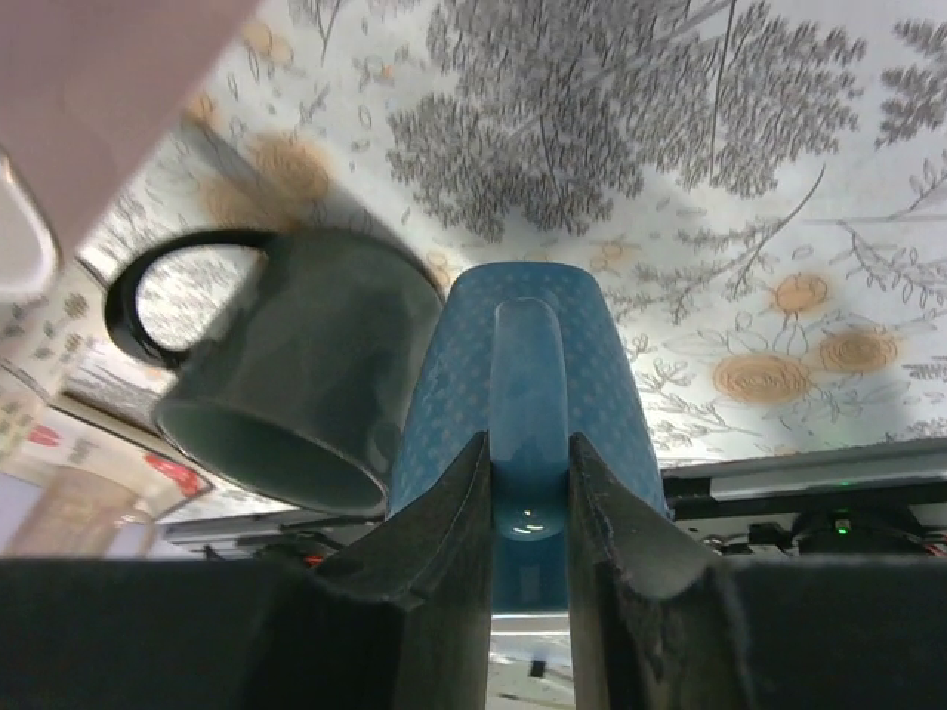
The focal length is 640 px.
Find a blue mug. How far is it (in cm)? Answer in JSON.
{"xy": [526, 377], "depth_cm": 12.8}
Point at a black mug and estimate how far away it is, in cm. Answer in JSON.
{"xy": [281, 410], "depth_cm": 20.1}
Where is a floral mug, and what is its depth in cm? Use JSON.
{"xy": [3, 351], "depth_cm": 28.2}
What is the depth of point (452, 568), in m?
0.071
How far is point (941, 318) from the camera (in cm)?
21.8
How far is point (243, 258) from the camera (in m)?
0.285
